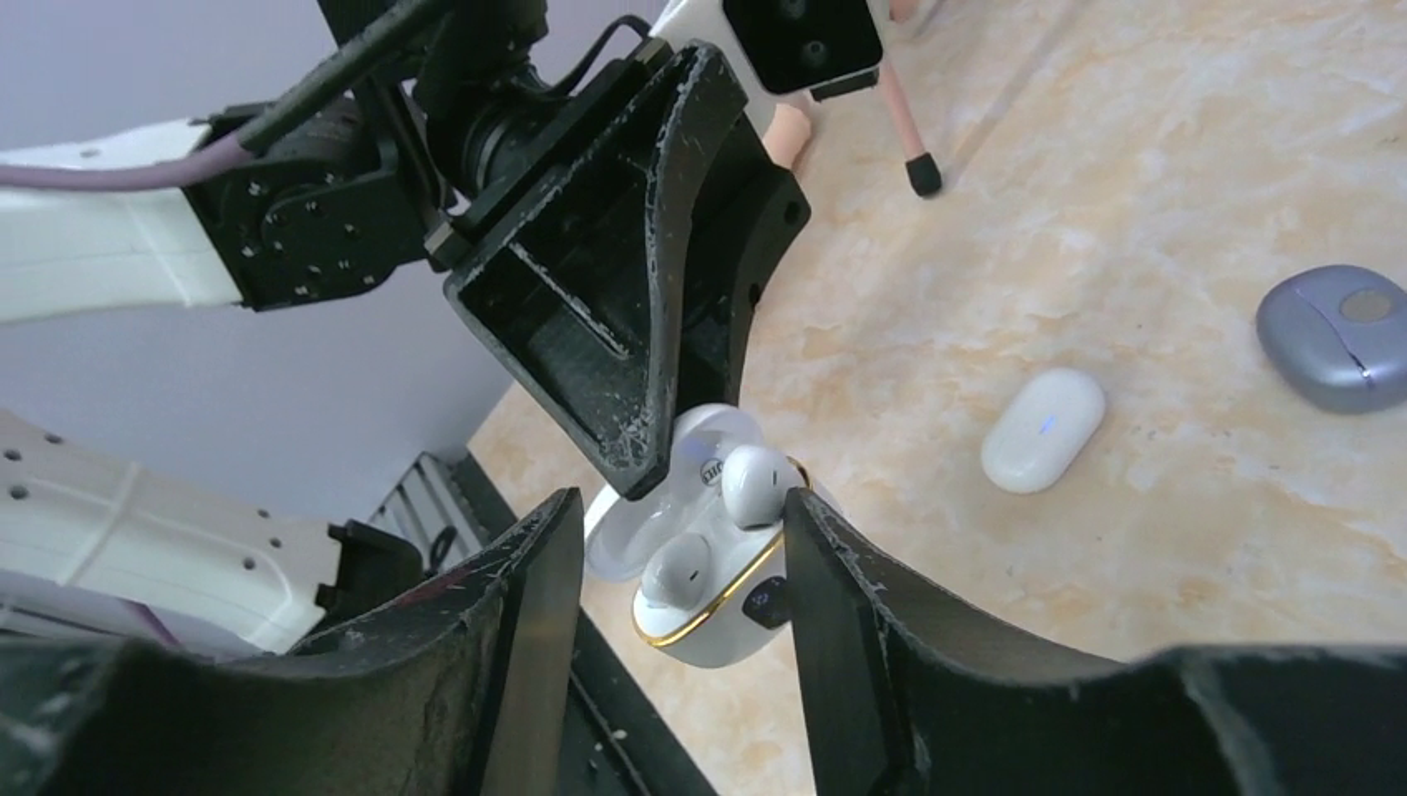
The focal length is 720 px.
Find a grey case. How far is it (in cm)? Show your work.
Location: (1331, 315)
Endpoints: (1331, 266), (1331, 410)
Apparent size = 410 - 266 = 144 px
True size: about 5.9 cm
Distance = focal length * true size / apparent size = 720 * 5.9 / 144 = 29.5 cm
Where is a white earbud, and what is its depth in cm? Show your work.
Location: (759, 471)
Endpoints: (728, 513), (784, 457)
Apparent size = sqrt((784 - 728)^2 + (513 - 457)^2) = 79 px
True size: about 1.8 cm
Distance = focal length * true size / apparent size = 720 * 1.8 / 79 = 16.4 cm
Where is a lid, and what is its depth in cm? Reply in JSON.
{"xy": [632, 526], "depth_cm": 16.8}
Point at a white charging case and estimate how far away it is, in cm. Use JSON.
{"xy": [710, 634], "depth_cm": 16.1}
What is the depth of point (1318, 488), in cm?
27.6
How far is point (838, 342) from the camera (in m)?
0.476
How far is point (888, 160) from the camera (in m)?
0.540
